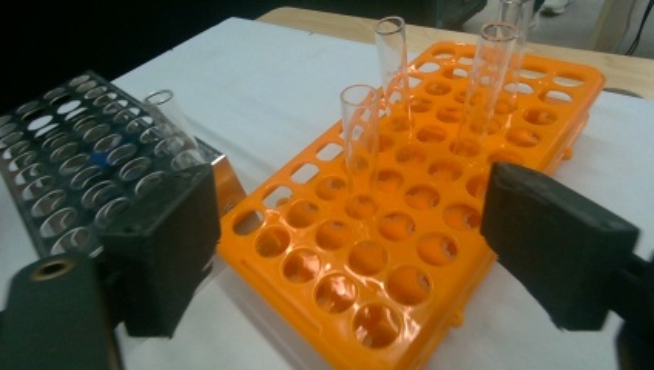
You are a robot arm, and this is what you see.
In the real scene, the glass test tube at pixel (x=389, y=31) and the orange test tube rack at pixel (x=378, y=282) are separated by 4.7 inches, point to point.
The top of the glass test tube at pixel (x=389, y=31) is 4.5 inches above the table.
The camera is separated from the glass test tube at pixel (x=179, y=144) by 7.4 inches.
